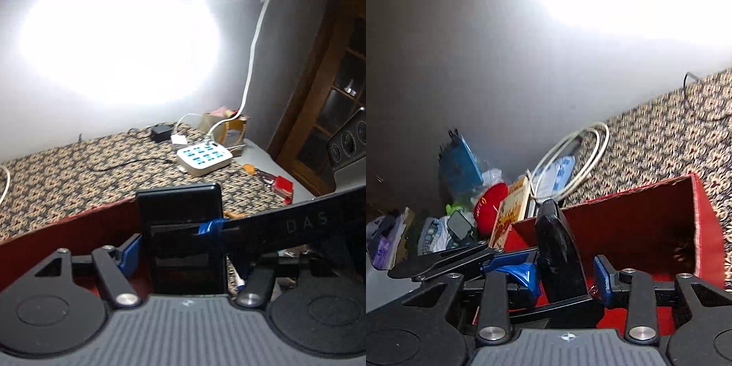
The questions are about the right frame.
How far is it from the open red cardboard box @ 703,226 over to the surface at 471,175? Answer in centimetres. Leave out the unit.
78.2
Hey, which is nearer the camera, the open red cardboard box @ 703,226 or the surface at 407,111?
open red cardboard box @ 703,226
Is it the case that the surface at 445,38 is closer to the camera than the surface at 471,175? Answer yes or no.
Yes
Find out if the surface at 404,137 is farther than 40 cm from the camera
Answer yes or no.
Yes
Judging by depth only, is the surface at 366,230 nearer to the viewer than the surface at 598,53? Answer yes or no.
No
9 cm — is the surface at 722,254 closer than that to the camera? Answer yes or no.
No
